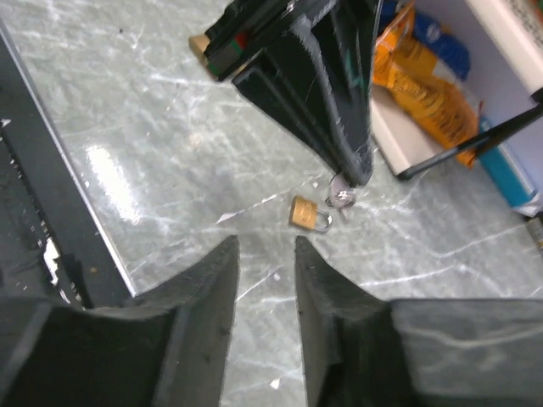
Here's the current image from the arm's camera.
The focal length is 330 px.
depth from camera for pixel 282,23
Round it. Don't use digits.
twelve centimetres
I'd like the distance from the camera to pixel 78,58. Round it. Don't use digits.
thirty-seven centimetres
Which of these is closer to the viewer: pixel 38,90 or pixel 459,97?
pixel 38,90
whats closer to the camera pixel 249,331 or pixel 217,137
pixel 249,331
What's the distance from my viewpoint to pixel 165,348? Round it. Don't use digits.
six centimetres
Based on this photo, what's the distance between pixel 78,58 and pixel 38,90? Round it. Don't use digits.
six centimetres
